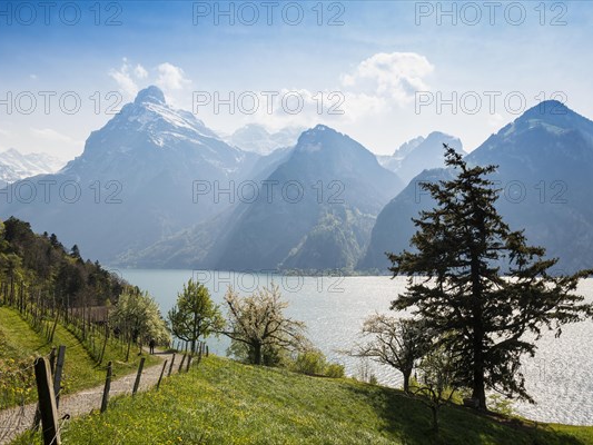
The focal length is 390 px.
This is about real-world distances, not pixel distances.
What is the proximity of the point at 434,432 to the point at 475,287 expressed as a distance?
1491cm

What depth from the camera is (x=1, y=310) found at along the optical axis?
5018 centimetres

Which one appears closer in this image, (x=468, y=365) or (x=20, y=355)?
(x=20, y=355)

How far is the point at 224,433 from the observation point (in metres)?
15.5

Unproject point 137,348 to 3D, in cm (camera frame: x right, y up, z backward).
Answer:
(-2372, -1889, -5906)

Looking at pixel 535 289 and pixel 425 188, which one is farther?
pixel 425 188

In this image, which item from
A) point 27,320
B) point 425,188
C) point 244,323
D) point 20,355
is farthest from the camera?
point 244,323

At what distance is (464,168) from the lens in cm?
3869

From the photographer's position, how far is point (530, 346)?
34.0 meters

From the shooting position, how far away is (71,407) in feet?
74.8

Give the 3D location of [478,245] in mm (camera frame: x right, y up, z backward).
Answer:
(17353, -2189, -37147)

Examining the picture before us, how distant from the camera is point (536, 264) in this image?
35492 mm

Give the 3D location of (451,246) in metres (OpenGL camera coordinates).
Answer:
(14.82, -2.31, -37.46)

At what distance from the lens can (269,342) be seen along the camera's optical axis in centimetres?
6314

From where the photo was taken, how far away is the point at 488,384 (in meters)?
36.1

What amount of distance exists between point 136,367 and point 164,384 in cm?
1951

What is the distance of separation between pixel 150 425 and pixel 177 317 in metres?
60.1

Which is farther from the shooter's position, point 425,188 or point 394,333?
point 394,333

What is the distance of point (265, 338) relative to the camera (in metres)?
63.7

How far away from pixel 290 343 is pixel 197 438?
4976cm

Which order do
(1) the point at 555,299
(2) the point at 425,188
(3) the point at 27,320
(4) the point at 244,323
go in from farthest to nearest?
(4) the point at 244,323 → (3) the point at 27,320 → (2) the point at 425,188 → (1) the point at 555,299

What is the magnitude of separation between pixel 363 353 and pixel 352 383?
11493mm

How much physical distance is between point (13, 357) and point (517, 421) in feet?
139
